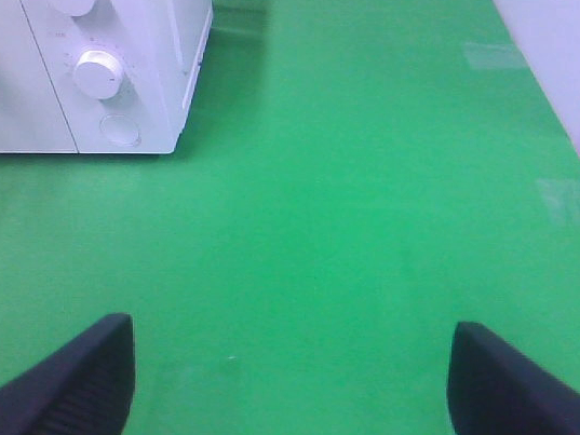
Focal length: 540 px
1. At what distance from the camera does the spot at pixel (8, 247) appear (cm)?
Looks like 45.7 cm.
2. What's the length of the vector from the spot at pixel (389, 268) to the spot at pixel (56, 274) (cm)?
Close to 26.8 cm.
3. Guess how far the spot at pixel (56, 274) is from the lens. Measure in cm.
I'd say 43.9 cm.
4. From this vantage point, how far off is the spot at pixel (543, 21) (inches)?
24.3 in.
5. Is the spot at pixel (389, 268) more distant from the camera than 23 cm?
yes
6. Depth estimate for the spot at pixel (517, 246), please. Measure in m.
The depth is 0.457 m.
